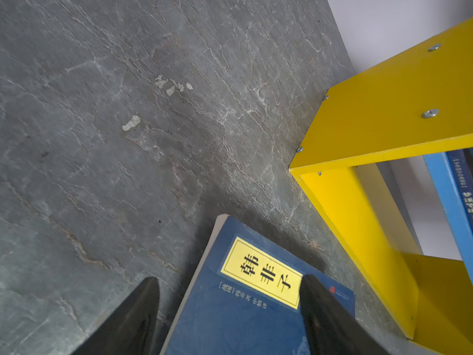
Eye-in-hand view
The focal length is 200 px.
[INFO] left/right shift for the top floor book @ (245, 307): right: 1.8cm
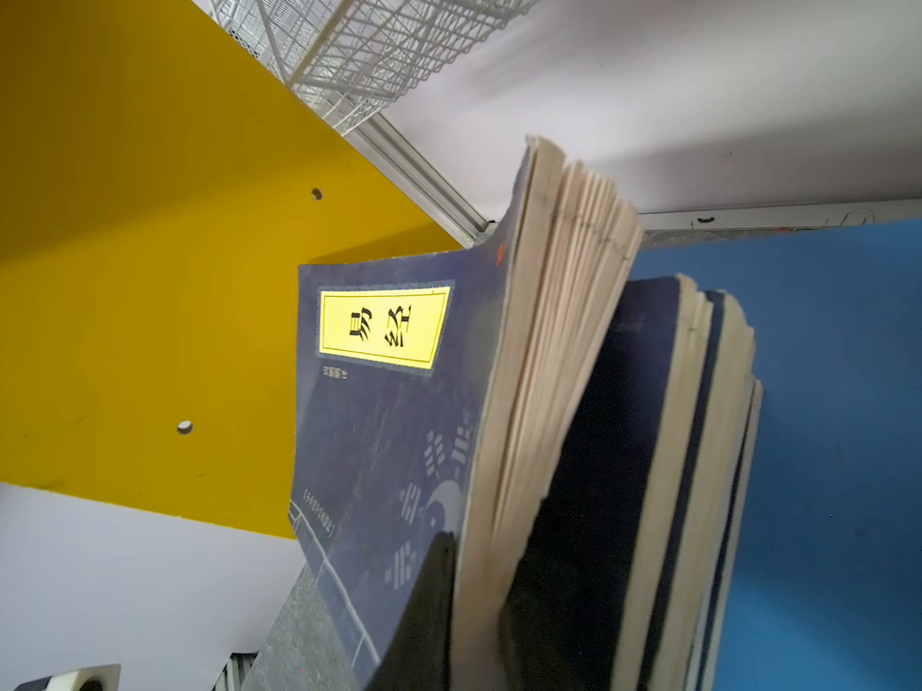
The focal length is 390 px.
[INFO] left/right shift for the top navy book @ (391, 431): left: 2.6cm
